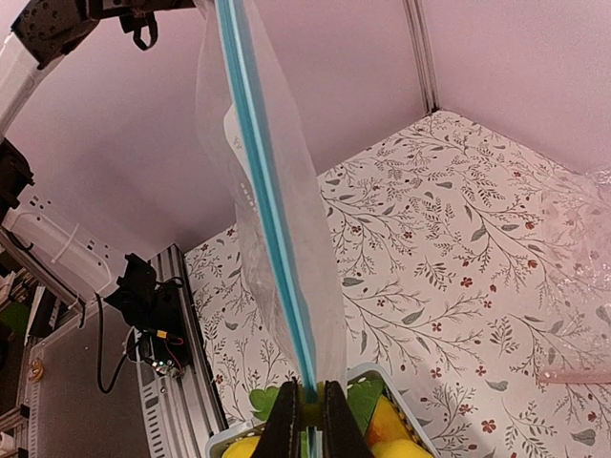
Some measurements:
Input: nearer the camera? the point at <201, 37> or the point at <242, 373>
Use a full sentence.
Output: Comparing the point at <201, 37> with the point at <242, 373>, the nearer to the camera is the point at <242, 373>.
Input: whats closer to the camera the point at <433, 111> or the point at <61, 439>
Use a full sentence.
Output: Depth-wise, of the point at <433, 111> and the point at <61, 439>, the nearer is the point at <61, 439>.
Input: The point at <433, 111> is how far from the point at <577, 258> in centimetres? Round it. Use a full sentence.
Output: The 3D distance between the point at <577, 258> and the point at <433, 111> comes to 56 cm.
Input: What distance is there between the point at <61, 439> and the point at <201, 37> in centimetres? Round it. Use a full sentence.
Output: The 3D distance between the point at <61, 439> and the point at <201, 37> comes to 80 cm.
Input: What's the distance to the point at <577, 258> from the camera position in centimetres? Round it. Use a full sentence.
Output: Looking through the camera, the point at <577, 258> is about 36 cm away.
